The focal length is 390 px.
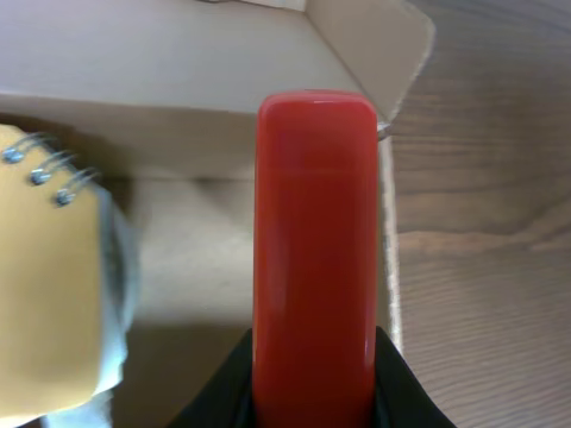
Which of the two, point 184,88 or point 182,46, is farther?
point 182,46

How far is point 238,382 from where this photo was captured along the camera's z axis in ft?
0.223

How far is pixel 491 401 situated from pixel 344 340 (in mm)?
273

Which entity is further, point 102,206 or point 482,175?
point 482,175

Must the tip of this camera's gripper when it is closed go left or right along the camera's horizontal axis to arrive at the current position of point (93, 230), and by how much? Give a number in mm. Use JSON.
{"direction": "left", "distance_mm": 60}

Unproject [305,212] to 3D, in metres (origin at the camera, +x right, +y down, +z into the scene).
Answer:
(0.003, 0.000, 0.064)

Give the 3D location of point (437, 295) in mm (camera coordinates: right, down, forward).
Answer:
(106, 57, 263)

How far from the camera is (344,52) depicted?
7.12 inches

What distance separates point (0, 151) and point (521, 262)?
323mm

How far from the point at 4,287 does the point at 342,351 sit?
0.092 meters

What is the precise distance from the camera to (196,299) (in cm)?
21.3

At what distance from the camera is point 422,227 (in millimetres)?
264

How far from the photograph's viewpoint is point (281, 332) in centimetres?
6.4

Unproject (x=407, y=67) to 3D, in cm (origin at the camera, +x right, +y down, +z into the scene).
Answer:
(4.7, -5.6, 14.4)

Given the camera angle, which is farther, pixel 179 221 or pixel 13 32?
pixel 179 221

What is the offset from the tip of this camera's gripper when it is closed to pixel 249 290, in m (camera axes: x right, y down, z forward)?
(-0.025, 0.010, 0.127)

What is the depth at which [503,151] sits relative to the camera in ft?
0.966

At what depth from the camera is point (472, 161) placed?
0.284 metres

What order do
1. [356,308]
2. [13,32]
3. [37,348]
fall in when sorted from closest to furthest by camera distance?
[356,308] < [37,348] < [13,32]

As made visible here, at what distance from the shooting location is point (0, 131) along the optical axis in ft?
0.364

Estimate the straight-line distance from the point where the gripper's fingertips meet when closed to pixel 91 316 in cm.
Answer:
6.2

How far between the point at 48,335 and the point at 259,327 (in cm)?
7.5

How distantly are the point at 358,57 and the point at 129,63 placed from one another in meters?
0.095

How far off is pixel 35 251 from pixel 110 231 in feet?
0.065

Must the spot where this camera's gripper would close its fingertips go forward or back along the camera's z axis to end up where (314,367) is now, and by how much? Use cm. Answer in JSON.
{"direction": "back", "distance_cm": 3.0}

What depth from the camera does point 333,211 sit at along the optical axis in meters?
0.064

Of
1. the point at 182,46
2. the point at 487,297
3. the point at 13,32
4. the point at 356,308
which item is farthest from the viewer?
the point at 487,297
